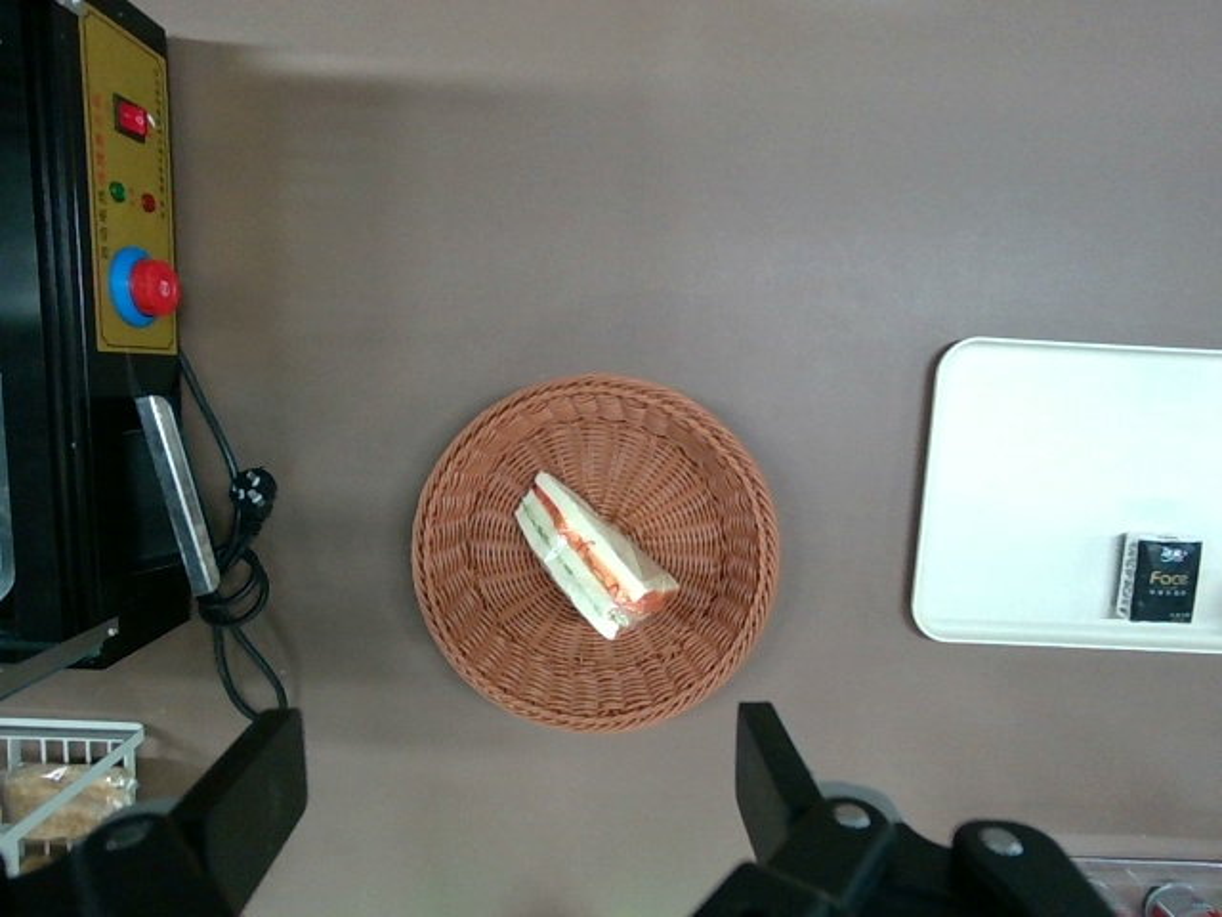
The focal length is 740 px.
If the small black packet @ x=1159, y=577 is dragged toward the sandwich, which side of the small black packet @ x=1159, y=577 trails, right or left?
right

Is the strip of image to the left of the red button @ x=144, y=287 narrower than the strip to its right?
yes

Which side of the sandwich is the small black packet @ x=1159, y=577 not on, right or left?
left

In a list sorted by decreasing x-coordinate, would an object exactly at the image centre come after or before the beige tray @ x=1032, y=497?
after

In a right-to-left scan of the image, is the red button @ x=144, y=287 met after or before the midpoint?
after

